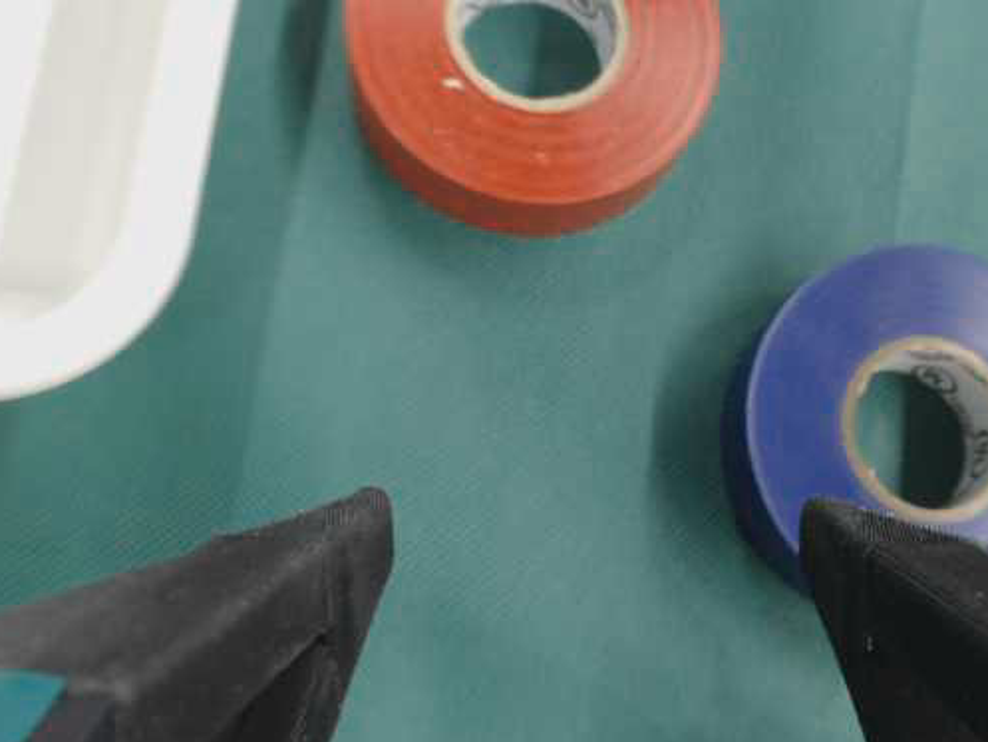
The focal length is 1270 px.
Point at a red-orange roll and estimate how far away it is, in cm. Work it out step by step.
Pixel: (494, 158)
Edges: (360, 117), (702, 117)
Span in the image = 702 - 360 = 342 px
True span ≈ 6.7 cm
Depth = focal length × true span / span in the image = 1270 × 6.7 / 342 = 24.9 cm
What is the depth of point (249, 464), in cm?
24.0
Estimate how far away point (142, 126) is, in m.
0.209
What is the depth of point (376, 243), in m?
0.253
